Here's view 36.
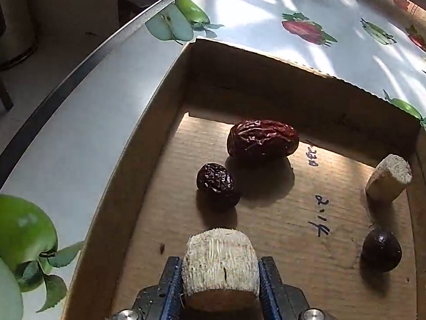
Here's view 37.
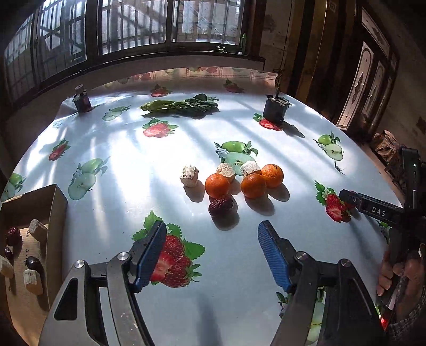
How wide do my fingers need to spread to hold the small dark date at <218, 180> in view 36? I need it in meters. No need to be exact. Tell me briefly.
Looks like 0.02 m.
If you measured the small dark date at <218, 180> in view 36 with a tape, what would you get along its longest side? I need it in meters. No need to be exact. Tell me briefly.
Around 0.03 m long.
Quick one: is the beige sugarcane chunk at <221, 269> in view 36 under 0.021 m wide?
No
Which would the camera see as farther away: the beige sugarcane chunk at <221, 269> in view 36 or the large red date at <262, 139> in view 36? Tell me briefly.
It's the large red date.
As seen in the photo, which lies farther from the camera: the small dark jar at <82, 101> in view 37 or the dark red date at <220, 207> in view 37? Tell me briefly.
The small dark jar is further away.
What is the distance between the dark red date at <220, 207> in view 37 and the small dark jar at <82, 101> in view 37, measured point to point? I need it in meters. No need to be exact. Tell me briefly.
Just about 0.58 m.
